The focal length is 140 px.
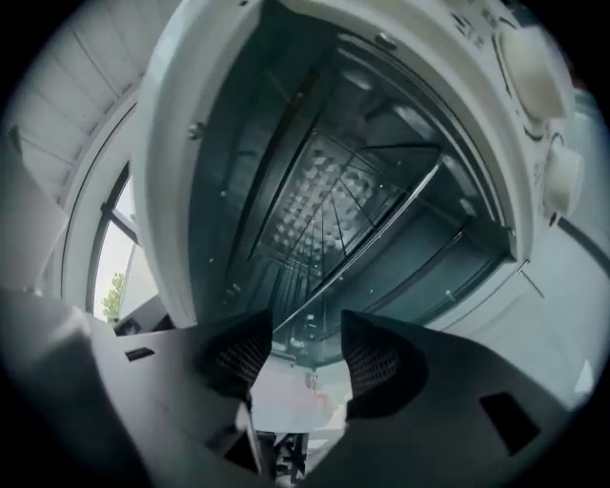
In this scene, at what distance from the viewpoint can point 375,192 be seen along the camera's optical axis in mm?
272

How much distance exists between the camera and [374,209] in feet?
0.951

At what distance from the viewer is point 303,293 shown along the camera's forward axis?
1.121ft

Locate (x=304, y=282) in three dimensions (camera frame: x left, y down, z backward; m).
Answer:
(-0.001, 0.108, -0.368)

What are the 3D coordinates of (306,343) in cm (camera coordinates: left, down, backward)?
(-0.4, 19.8, -24.4)

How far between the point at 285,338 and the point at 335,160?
0.350 meters

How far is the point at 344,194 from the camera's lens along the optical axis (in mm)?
288

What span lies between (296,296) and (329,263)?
125mm

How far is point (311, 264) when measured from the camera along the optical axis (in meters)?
0.391

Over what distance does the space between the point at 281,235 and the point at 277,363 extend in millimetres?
266

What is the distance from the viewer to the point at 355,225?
31.7cm

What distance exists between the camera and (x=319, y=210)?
1.022 feet

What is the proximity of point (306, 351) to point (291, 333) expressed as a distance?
0.149 feet

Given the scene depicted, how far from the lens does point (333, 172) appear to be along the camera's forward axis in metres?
0.267

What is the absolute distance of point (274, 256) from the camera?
14.69 inches

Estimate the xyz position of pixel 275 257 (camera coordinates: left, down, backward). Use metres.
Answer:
(0.074, 0.044, -0.375)
